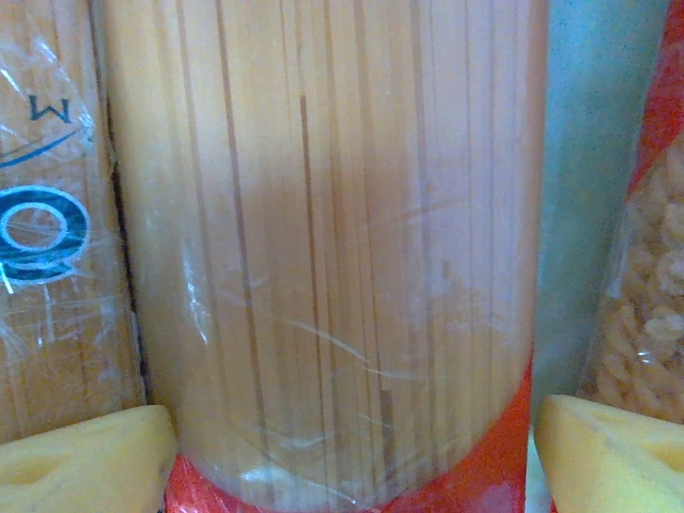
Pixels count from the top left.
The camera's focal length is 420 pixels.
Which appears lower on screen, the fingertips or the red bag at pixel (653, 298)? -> the fingertips
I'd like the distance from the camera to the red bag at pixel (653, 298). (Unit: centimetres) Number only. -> 9.0
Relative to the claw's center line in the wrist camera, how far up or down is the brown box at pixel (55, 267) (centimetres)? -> up by 4.0
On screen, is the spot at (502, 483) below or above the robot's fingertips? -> below
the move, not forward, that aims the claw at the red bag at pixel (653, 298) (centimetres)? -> right by 6.5, then up by 2.6
